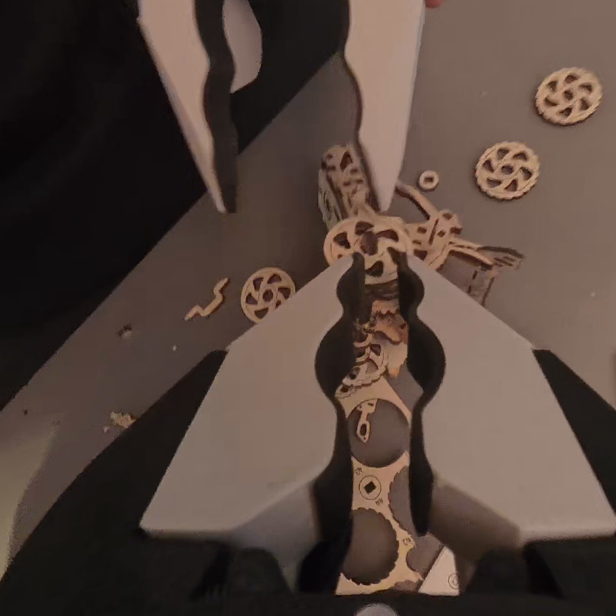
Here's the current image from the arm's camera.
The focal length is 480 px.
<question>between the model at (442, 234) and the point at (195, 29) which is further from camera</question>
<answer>The model at (442, 234)</answer>
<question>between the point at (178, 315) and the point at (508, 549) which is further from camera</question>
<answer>The point at (178, 315)</answer>
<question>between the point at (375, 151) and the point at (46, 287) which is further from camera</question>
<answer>The point at (46, 287)</answer>
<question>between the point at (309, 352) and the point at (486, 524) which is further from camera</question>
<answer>The point at (309, 352)</answer>
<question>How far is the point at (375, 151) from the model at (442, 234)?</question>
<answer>Roughly 60 mm</answer>
